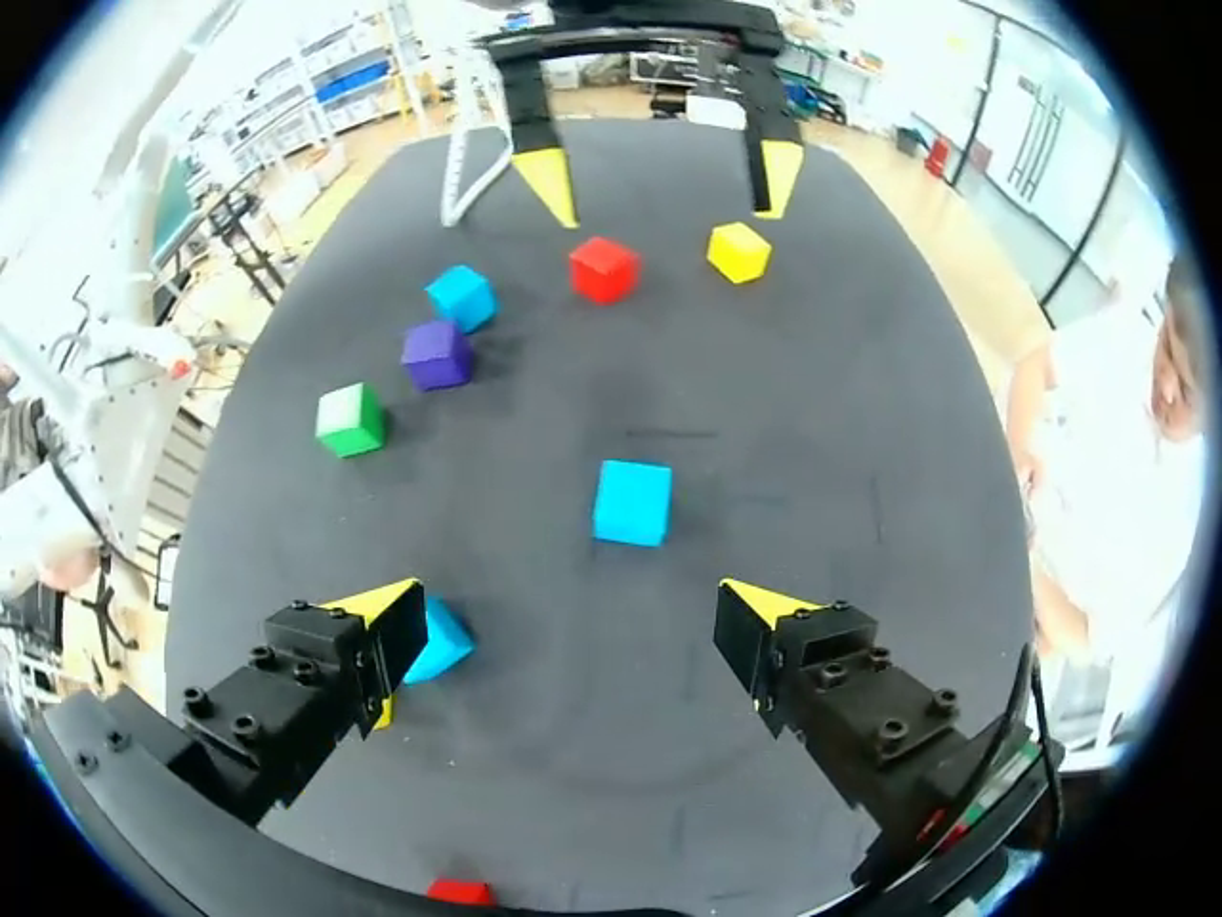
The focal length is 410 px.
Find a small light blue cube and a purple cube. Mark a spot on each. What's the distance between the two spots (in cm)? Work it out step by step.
Small light blue cube: at (634, 491), depth: about 17.1 cm
Purple cube: at (440, 358), depth: about 21.2 cm
Difference in the image plane: about 12.3 cm
Depth difference = 21.2 - 17.1 = 4.1 cm
Distance = sqrt(difference in the image plane^2 + depth difference^2) = sqrt(12.3^2 + 4.1^2) = 13.0 cm
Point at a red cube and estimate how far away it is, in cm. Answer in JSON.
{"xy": [604, 266], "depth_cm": 23.7}
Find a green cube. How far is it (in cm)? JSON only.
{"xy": [350, 428], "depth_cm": 19.6}
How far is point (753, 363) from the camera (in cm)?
23.3
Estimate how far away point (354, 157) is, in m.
2.320
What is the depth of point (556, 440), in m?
0.218
